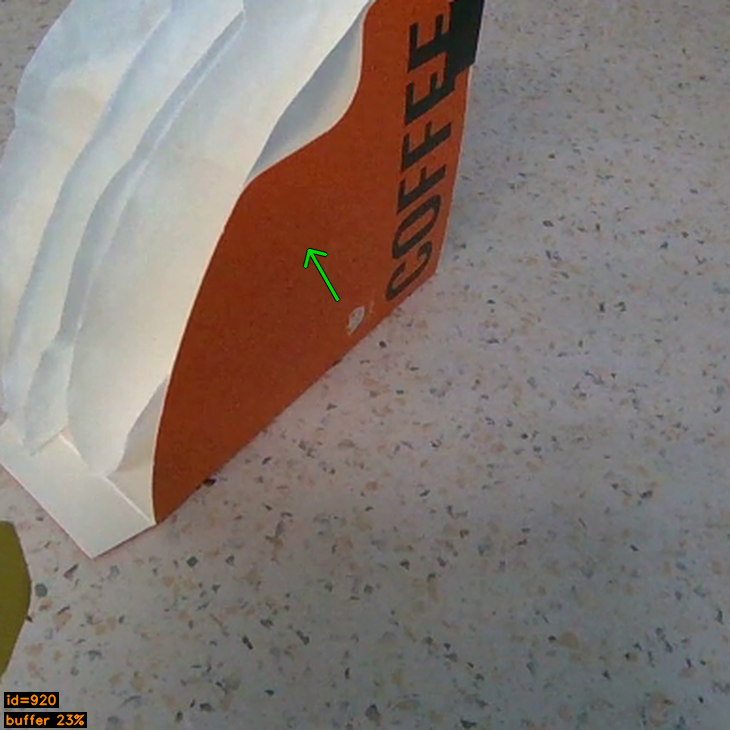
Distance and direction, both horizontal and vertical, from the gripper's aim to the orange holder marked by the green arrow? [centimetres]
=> left by 1.7cm, up by 0.6cm
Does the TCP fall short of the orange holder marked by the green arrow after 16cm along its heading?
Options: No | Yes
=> No
